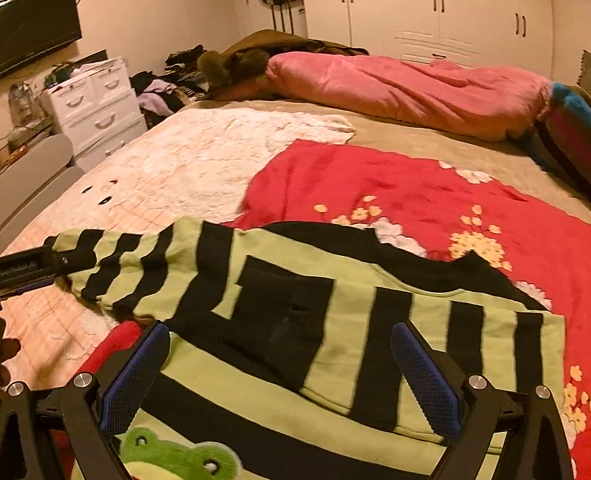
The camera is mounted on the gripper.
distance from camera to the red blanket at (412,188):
40.4cm
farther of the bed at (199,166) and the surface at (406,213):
the bed at (199,166)
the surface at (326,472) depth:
14.9cm
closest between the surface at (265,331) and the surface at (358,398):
the surface at (358,398)
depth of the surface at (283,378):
21.4cm
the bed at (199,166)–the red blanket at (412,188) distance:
41.8cm
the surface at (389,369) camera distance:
21.6cm
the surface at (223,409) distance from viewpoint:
18.8cm
